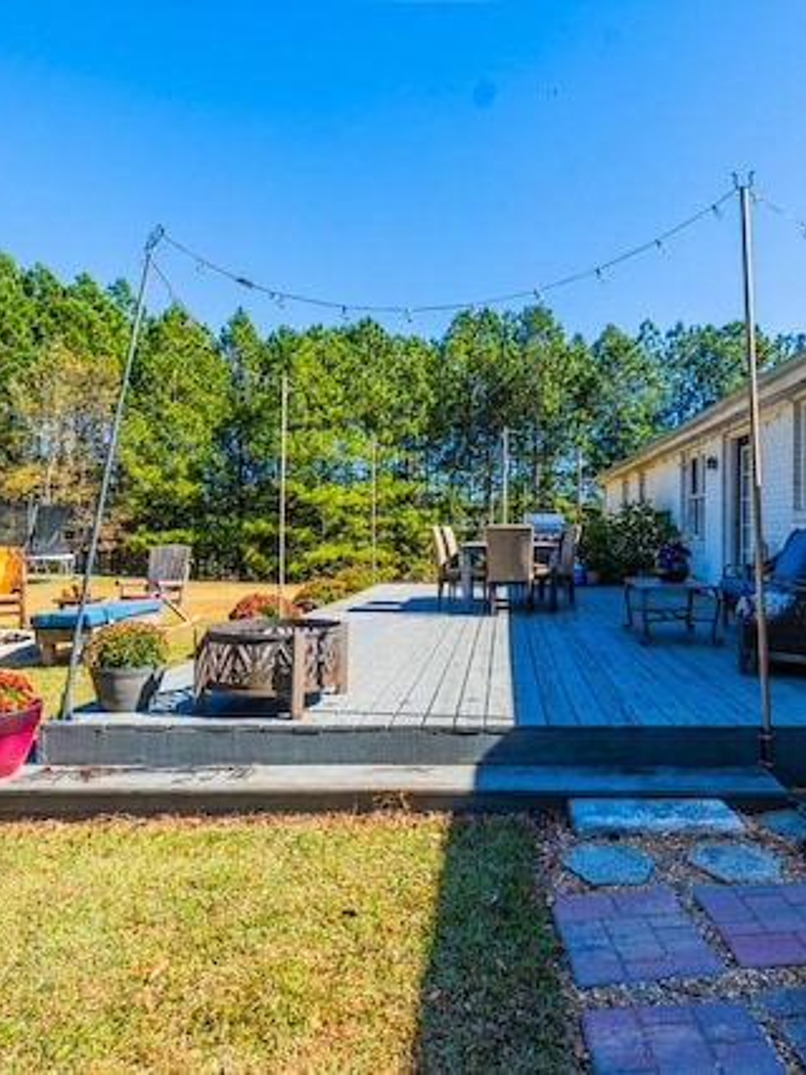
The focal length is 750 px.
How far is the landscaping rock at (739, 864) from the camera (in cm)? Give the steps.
Opposite edges: (688, 861), (779, 861)
Real span ≈ 32.3 cm
Apparent span = 779 − 688 = 91 px
Distance = focal length × real span ÷ apparent span = 750 × 32.3 ÷ 91 = 266.2 cm
